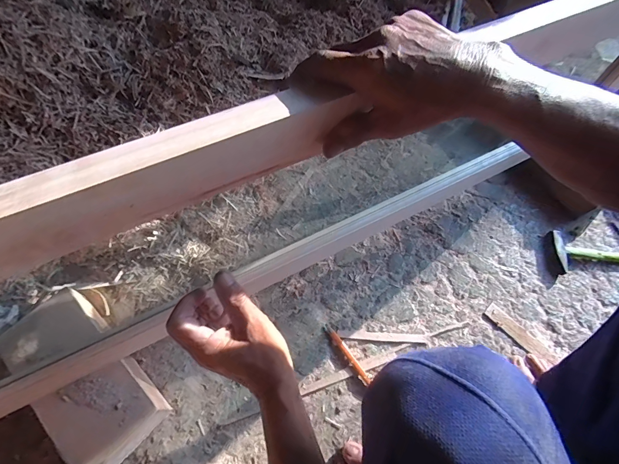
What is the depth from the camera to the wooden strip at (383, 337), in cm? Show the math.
Opposite edges: (337, 334), (428, 340)
Actual size parallel to the image plane: about 16.3 cm
Size in the image = sqrt((428 - 337)^2 + (340 - 334)^2) = 91 px
Focal length: about 330 px
Distance from the camera = focal length * actual size / size in the image = 330 * 16.3 / 91 = 59.1 cm
